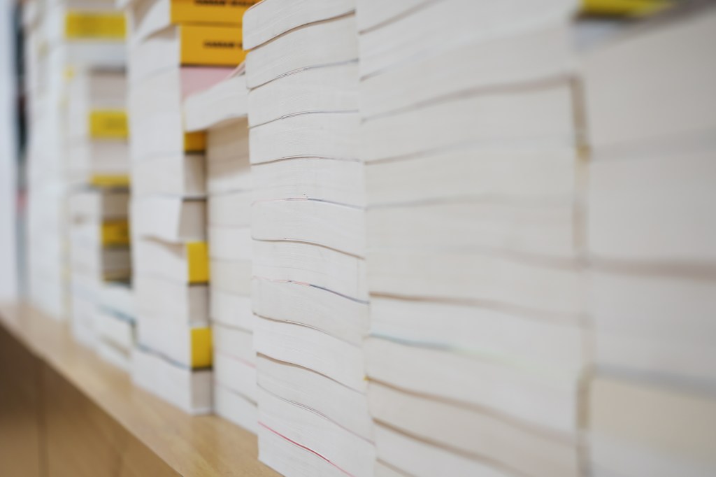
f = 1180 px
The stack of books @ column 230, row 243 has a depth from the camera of 35.6 inches.
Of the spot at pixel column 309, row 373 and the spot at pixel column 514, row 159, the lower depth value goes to the spot at pixel column 514, row 159.
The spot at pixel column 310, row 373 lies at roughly 30.2 inches from the camera.
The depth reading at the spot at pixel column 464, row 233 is 24.9 inches.
